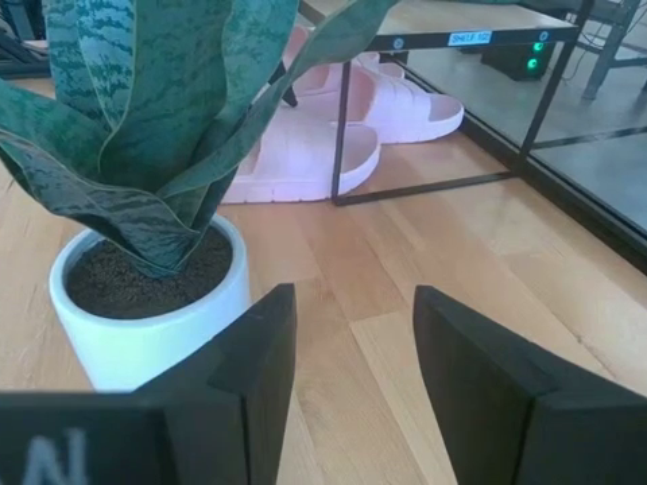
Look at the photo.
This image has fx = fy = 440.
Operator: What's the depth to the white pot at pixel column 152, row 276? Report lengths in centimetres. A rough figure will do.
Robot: 22 centimetres.
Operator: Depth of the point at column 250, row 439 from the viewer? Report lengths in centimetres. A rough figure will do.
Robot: 7 centimetres.
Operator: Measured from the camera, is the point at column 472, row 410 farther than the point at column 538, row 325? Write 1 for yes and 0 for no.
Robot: 0
